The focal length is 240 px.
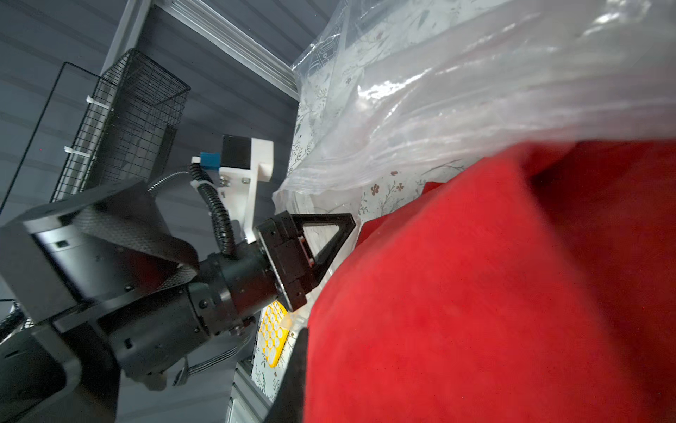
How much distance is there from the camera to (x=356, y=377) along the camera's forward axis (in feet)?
0.224

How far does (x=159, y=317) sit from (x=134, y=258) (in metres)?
0.043

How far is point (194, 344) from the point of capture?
6.35 inches

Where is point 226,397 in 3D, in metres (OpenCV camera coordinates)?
(-0.250, 0.425, 0.573)

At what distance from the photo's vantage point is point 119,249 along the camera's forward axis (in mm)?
129

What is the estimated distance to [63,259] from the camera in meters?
0.122

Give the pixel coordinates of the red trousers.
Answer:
(475, 292)

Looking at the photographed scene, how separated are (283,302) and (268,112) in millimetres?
578

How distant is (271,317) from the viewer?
20.57 inches

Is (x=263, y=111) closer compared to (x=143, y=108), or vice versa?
(x=143, y=108)

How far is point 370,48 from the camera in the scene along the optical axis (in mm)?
502

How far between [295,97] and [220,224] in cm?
61.3

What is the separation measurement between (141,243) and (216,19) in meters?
0.640

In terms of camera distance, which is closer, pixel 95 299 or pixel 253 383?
pixel 95 299

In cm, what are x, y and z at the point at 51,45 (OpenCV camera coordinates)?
(-47.7, -26.1, 40.4)

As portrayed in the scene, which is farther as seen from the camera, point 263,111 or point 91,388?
point 263,111

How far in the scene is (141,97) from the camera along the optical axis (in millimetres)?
476

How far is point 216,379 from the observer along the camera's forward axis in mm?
560
